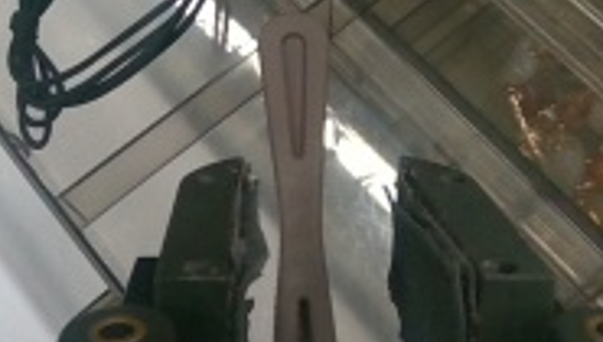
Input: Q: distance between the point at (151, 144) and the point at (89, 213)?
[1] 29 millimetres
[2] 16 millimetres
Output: 1
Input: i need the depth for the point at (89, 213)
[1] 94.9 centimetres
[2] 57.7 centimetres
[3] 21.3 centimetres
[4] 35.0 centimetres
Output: 3
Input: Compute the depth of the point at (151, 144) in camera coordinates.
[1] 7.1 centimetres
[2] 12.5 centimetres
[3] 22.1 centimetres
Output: 3
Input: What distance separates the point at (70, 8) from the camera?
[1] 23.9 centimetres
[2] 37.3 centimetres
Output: 1
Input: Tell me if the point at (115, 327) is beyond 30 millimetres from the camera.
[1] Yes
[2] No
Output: 1
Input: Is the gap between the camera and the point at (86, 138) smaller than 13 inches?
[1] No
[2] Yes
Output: 2
